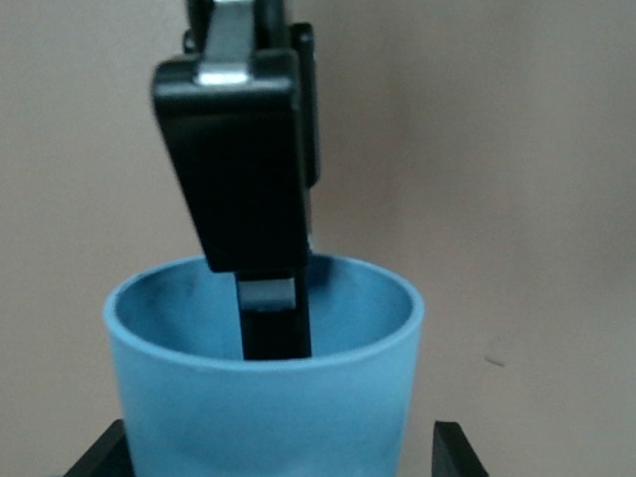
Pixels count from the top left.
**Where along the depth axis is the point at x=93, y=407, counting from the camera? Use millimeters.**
I'd say 409 mm.

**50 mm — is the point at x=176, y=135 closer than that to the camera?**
no

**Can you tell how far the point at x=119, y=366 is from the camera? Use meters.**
Approximately 0.12 m.

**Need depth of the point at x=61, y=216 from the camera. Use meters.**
It's 0.40 m away.

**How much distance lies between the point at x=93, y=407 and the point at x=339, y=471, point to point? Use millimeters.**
approx 363 mm

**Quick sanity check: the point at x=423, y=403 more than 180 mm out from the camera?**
yes

